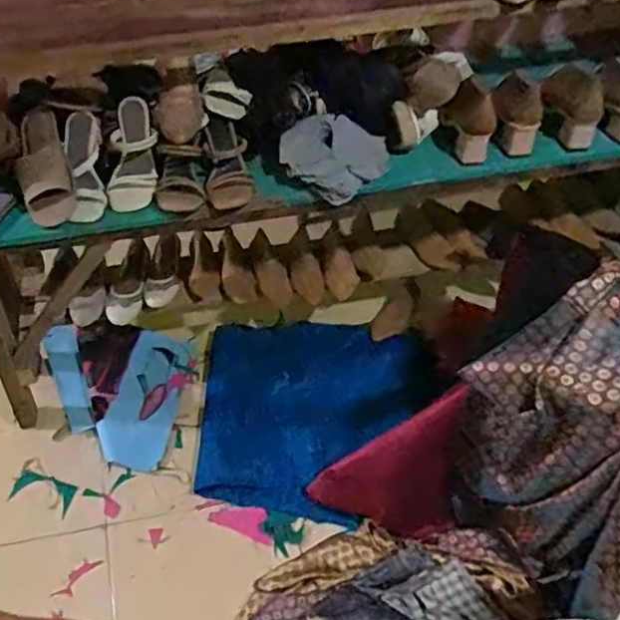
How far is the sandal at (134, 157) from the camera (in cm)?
115.0
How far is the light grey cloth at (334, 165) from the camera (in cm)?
115.9
